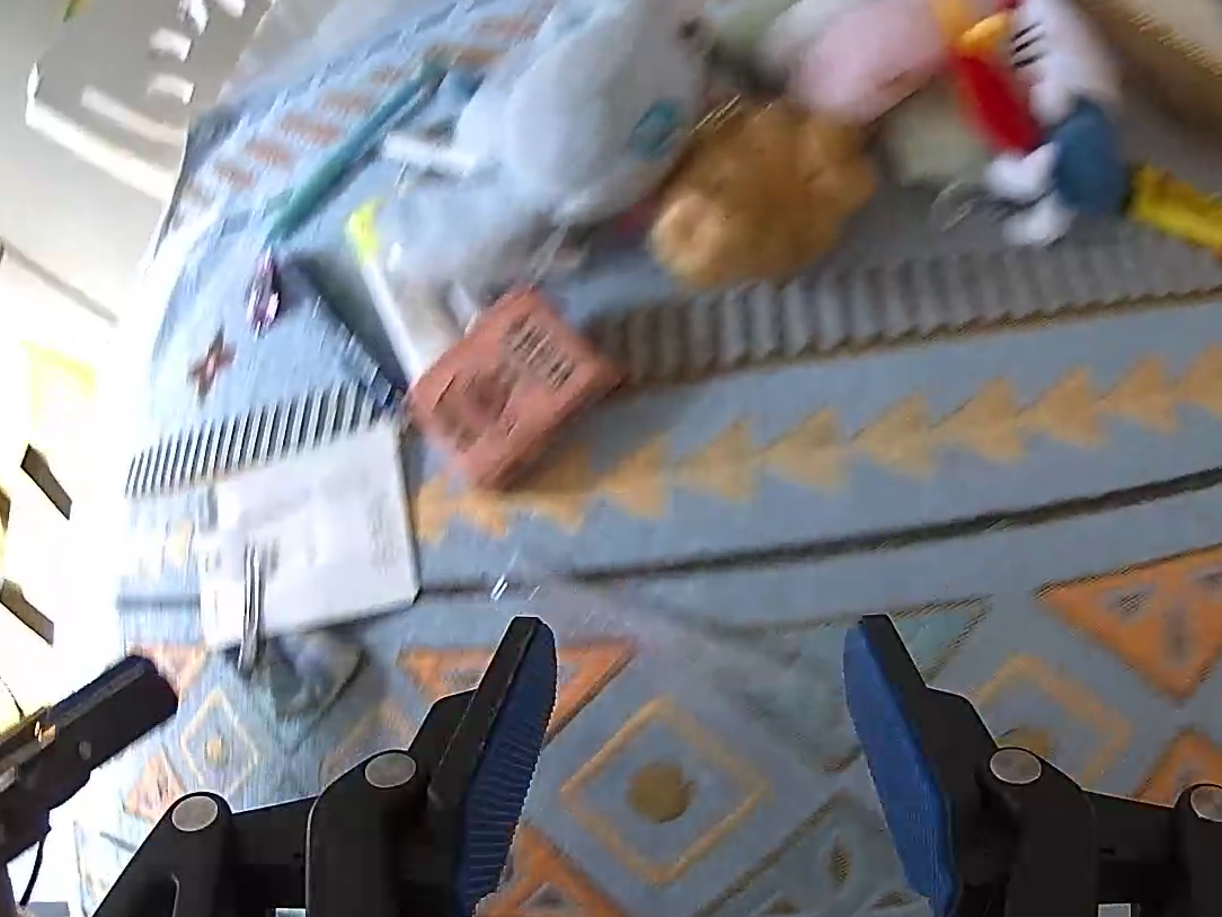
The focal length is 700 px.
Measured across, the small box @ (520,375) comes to 5.5 centimetres.
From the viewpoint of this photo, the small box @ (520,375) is 21.1 centimetres away.
